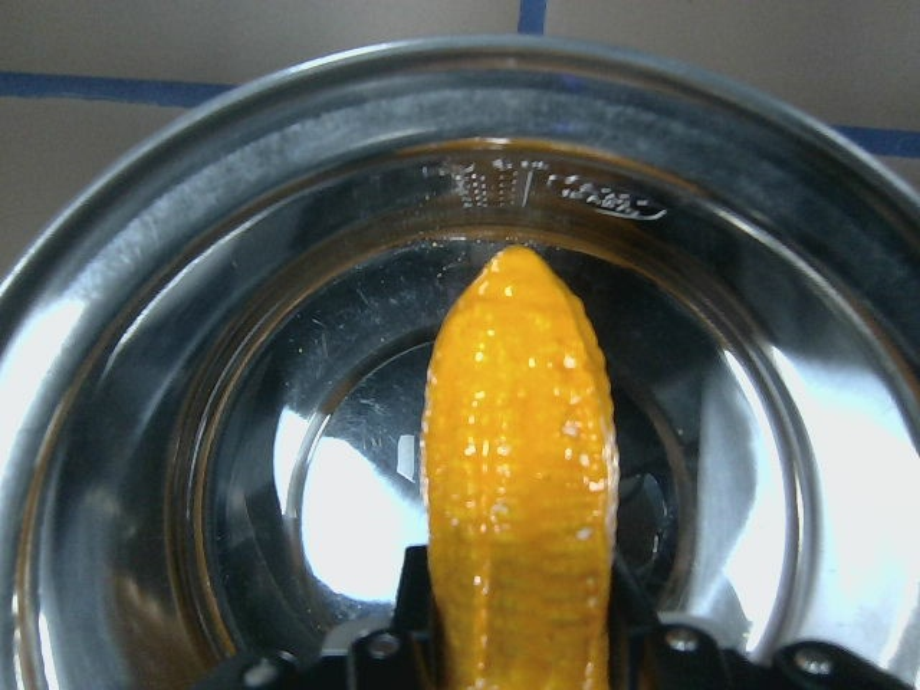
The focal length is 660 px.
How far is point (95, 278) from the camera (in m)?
0.142
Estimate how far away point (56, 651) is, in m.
0.158
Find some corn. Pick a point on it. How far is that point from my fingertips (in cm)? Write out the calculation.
Where the fingertips would meet: at (513, 590), depth: about 16.0 cm
Corn: at (519, 449), depth: about 12.6 cm
Ahead = object depth - fingertip depth = 12.6 - 16.0 = -3.4 cm
Right of the fingertips: about -0.1 cm
Down from the fingertips: about -3.9 cm
Total distance = sqrt(ahead^2 + right^2 + down^2) = sqrt((-3.4)^2 + (-0.1)^2 + (-3.9)^2) = 5.2 cm
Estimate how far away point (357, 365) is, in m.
0.222
